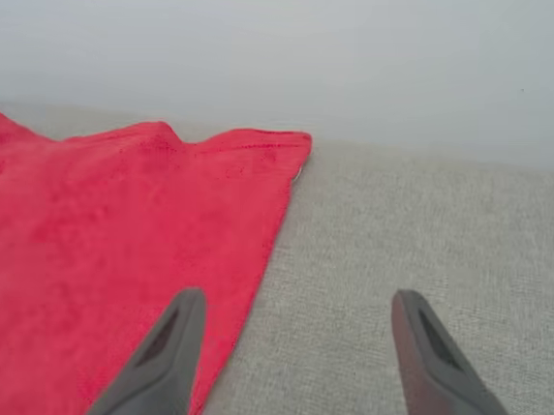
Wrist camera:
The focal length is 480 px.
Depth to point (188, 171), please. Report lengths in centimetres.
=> Approximately 33.7 centimetres.
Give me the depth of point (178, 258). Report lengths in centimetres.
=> Close to 28.4 centimetres.
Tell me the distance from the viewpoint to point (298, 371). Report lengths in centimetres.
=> The camera is 22.7 centimetres from point (298, 371).
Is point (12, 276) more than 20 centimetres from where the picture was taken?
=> Yes.
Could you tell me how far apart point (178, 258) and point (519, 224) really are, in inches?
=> It comes to 7.9 inches.
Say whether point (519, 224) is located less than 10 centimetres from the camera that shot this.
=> No.
